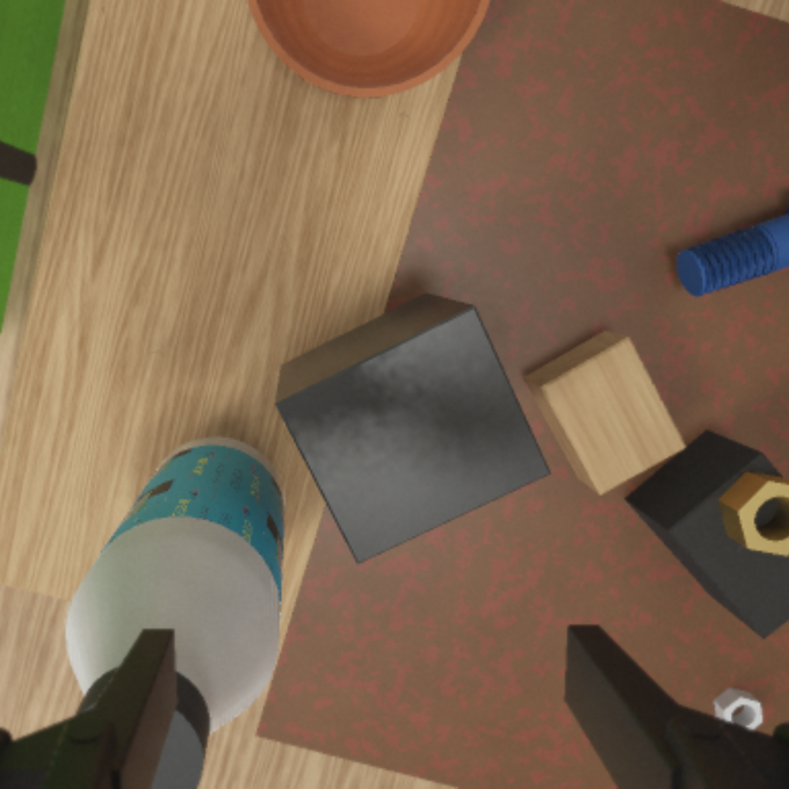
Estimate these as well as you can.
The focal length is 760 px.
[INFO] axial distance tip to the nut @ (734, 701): 187 mm
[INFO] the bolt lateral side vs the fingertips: Right
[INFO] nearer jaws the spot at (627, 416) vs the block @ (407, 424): The block @ (407, 424)
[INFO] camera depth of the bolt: 286 mm
